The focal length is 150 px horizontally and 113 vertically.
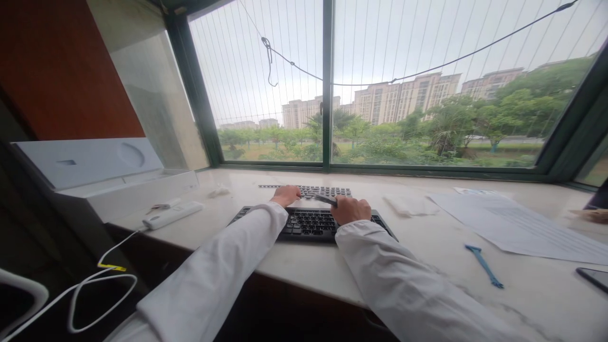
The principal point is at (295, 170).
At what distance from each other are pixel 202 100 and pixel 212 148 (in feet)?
1.46

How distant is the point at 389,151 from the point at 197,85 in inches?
208.62

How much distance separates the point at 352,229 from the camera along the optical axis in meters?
0.29

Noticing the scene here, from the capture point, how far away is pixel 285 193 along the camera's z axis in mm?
477

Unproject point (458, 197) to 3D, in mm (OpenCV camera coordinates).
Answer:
(581, 128, 524)

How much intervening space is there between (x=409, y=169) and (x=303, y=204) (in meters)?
0.68

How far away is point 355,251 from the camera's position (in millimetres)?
275

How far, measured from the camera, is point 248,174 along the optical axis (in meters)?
0.97

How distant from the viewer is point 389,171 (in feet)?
2.80

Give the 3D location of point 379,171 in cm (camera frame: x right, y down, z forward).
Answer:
(48.6, 0.9, 86.1)

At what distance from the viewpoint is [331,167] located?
0.92 m

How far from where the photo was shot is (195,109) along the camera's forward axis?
108.1cm

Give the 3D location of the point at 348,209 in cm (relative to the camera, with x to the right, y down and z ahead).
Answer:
(12.4, 12.2, 34.5)

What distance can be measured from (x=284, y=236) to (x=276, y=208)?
9.0 cm

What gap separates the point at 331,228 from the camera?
1.258ft

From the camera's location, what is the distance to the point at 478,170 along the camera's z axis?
72.8 cm
